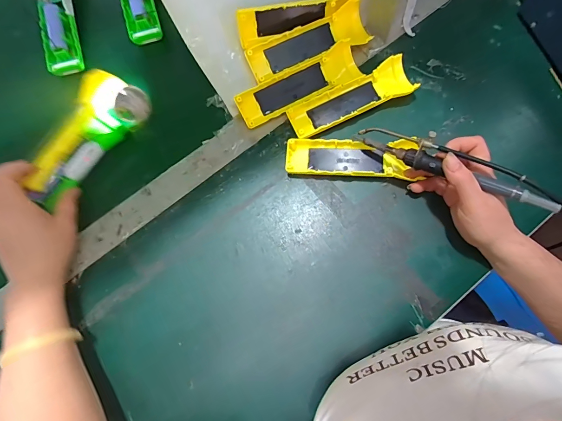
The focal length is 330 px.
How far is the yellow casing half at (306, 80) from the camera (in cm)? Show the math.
Edges: (239, 112), (352, 56)
True size across the line of sight: about 16.1 cm
Size in the image = sqrt((352 - 239)^2 + (112 - 56)^2) = 126 px
Depth = focal length * true size / size in the image = 330 * 16.1 / 126 = 42.2 cm
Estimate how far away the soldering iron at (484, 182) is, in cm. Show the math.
Edges: (356, 139), (559, 203)
True size across the line of sight: about 21.8 cm
Size in the image = sqrt((559 - 356)^2 + (203 - 139)^2) = 213 px
Depth = focal length * true size / size in the image = 330 * 21.8 / 213 = 33.8 cm
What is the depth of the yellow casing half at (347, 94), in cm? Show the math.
Edges: (292, 127), (404, 71)
True size across the line of sight: about 15.9 cm
Size in the image = sqrt((404 - 292)^2 + (127 - 71)^2) = 125 px
Depth = focal length * true size / size in the image = 330 * 15.9 / 125 = 42.0 cm
